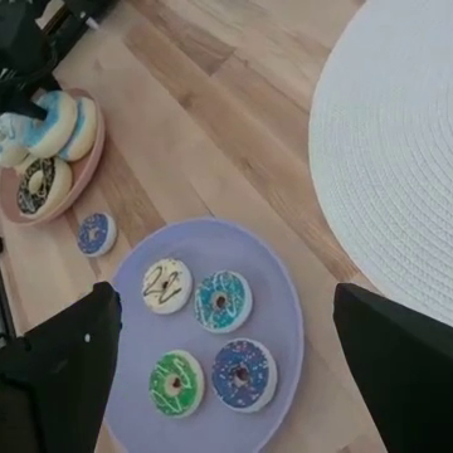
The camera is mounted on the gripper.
Would you say the blue-iced donut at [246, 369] or the round purple plate at [209, 243] is closer to the gripper's fingertips?
1: the round purple plate
2: the blue-iced donut
2
Hey, the gripper's getting a bit close to the white woven plate at [449, 126] — which way should it scoot sideways to line up?
1: left
2: right
2
